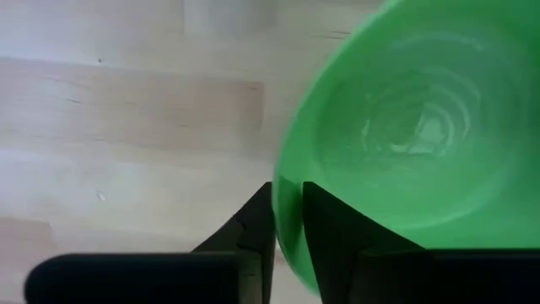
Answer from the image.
The 3D distance between pixel (26, 160) and pixel (245, 40) comes to 12.5cm.
Pixel (116, 114) and pixel (400, 169) are 13.0cm apart.
Seen from the camera, of pixel (227, 26) and pixel (26, 160) the further one is pixel (26, 160).
In this image, the depth of pixel (391, 113) is roughly 11.3cm.
The distance from pixel (227, 26) to pixel (318, 81) is 4.2cm.
